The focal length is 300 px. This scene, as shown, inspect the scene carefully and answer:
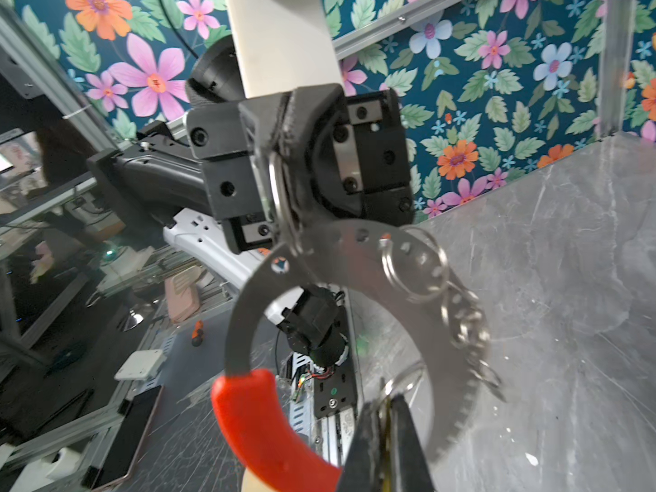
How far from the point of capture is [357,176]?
149 mm

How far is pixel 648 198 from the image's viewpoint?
452 millimetres

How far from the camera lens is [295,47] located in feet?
0.499

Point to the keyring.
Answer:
[351,253]

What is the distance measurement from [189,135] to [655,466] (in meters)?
0.477

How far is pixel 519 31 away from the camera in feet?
1.863

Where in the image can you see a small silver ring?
[277, 188]

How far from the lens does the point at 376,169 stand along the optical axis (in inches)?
6.15

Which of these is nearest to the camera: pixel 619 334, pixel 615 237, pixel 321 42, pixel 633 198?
pixel 321 42

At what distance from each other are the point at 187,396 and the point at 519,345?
623 millimetres

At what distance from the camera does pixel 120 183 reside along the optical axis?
0.375m

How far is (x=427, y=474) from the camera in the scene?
6.1cm

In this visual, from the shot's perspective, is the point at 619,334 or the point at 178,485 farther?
the point at 178,485

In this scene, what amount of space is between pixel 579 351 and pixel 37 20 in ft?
3.098

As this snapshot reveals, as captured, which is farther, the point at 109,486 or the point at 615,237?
the point at 109,486

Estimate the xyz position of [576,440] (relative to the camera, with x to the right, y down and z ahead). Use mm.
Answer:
(280, 208, 302)

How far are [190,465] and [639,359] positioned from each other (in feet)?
2.207

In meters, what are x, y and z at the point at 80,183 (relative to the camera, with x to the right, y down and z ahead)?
(-0.527, -0.130, 0.778)

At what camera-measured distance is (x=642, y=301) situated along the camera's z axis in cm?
35.4
